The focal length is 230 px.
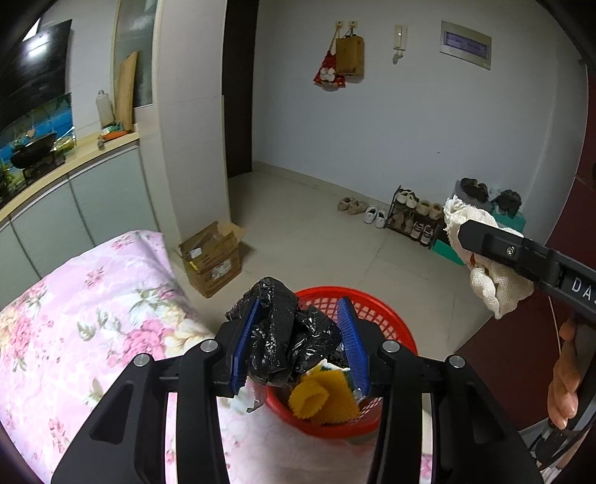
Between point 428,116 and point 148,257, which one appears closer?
point 148,257

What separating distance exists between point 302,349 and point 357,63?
1.792m

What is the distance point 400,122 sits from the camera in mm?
1381

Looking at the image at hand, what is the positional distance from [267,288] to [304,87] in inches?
80.23

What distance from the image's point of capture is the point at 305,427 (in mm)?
172

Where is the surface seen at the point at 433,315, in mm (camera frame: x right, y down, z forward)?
(745, 376, 1063)

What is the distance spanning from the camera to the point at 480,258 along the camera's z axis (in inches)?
4.29

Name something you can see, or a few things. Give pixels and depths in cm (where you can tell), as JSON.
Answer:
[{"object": "shoe rack", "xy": [414, 220], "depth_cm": 152.0}, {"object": "pink floral cloth", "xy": [86, 320]}, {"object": "red mesh basket", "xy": [387, 324]}, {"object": "cardboard box", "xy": [212, 257], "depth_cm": 100.6}, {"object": "crumpled black plastic bag", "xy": [287, 339], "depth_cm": 9.1}]

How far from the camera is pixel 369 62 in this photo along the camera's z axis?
1.218 metres

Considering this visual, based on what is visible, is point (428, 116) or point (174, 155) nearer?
point (174, 155)

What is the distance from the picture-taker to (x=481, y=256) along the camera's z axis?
0.353ft

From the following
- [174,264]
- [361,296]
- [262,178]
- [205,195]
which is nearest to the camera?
[361,296]

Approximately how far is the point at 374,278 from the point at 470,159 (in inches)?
44.38

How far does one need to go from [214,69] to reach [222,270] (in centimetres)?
94.3

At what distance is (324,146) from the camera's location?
1856 millimetres

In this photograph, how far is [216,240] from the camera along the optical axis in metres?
1.057

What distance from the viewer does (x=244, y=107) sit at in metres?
1.898

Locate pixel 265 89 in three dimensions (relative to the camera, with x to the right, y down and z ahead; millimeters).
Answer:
(-303, -1498, 1798)
